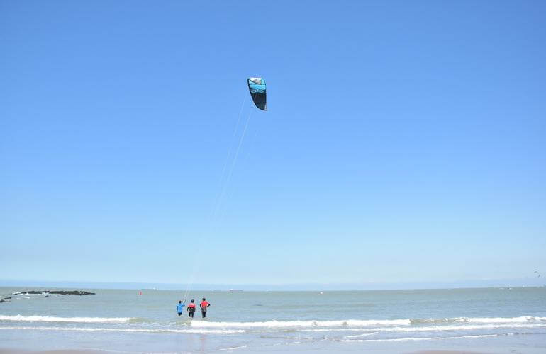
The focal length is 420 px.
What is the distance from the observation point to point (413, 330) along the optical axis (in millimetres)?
18125

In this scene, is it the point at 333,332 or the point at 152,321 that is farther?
the point at 152,321

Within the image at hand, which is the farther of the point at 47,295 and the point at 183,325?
the point at 47,295

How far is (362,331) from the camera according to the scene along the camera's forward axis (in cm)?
1777

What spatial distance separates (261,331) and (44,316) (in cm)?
1593

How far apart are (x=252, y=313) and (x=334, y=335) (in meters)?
16.8

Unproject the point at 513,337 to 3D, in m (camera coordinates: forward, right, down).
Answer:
(15.11, 8.68, 5.79)

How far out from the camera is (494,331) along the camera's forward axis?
1739 centimetres

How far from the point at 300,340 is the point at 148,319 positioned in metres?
12.6

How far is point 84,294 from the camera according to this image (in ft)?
259

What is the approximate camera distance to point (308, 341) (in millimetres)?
14258

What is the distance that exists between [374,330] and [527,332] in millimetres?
5914

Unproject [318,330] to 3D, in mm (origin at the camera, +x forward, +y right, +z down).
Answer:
(18047, 1938, 6639)

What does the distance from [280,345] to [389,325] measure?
34.0 ft

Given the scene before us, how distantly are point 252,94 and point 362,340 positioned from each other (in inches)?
381

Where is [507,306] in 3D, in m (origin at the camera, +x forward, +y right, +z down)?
(36.09, 20.18, 11.14)

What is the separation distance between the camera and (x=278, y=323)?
23188mm

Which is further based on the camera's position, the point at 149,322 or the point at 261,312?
the point at 261,312

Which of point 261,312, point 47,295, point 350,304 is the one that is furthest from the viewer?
point 47,295

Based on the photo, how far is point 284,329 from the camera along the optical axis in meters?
18.8

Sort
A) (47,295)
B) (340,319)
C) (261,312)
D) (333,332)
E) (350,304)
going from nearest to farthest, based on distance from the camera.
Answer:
(333,332) < (340,319) < (261,312) < (350,304) < (47,295)

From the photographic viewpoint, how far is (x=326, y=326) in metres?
21.2

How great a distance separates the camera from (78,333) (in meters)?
16.8
